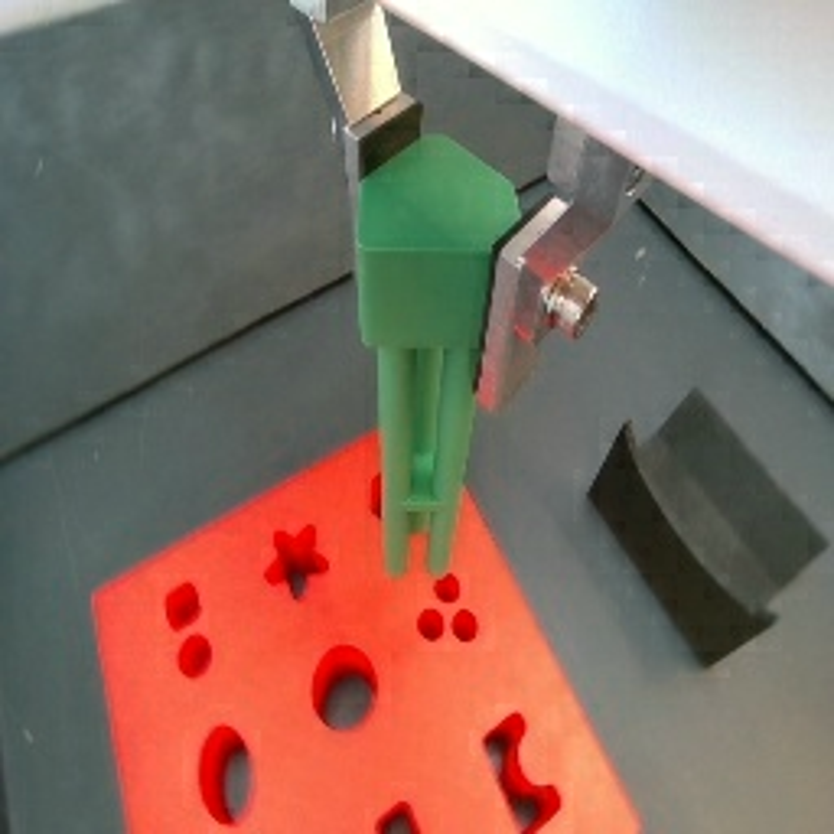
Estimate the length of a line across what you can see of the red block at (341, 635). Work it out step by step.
Real size: about 25.5 cm
Opposite edges: (99, 635), (539, 635)
Size in the image = 539 - 99 = 440 px
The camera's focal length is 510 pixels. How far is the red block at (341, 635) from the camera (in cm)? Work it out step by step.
Depth = focal length * real size / size in the image = 510 * 25.5 / 440 = 29.6 cm
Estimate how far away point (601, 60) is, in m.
0.070
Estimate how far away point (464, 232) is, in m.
0.131
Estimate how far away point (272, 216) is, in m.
0.446
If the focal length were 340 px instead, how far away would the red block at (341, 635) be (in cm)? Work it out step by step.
Depth = focal length * real size / size in the image = 340 * 25.5 / 440 = 19.7 cm
